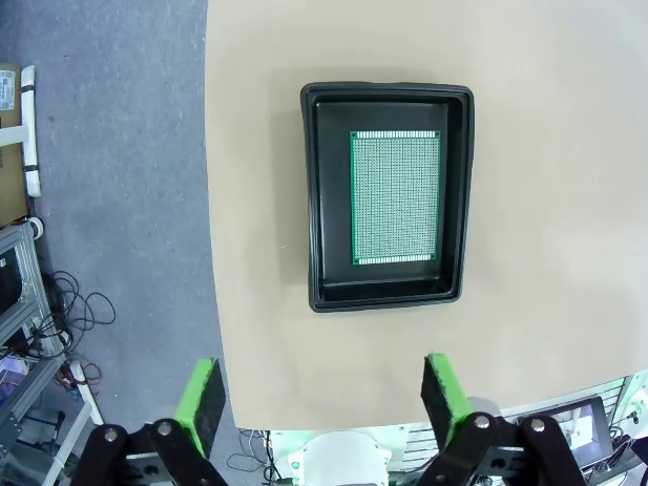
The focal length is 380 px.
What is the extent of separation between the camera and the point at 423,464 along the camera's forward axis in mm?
633

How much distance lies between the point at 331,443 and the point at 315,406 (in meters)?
0.221

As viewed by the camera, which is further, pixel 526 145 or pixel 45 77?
pixel 45 77

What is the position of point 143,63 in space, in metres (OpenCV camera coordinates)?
(-0.571, -0.571, 1.008)

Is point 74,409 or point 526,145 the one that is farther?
point 74,409

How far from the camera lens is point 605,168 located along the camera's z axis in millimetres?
330

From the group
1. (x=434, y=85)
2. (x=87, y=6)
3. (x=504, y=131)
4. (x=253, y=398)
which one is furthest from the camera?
(x=87, y=6)

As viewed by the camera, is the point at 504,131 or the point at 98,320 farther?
the point at 98,320

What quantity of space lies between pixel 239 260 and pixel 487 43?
0.995 feet

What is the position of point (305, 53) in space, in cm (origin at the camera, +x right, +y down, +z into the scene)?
(-1.5, -15.6, 28.3)

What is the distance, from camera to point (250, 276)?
34.6 centimetres

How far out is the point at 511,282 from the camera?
1.203ft

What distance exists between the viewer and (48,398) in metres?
1.466

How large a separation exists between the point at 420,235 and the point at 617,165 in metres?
0.257

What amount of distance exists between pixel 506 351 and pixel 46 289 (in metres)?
1.550

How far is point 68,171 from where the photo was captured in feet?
3.622

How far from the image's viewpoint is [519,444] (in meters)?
0.088

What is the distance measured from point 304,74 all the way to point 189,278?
43.74 inches

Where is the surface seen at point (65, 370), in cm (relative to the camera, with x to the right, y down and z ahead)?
(-118.6, 57.9, 137.7)

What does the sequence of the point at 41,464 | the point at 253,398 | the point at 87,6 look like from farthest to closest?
1. the point at 41,464
2. the point at 87,6
3. the point at 253,398

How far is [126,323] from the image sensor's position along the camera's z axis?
4.331 feet

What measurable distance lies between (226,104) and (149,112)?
3.127ft

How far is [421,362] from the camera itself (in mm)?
392
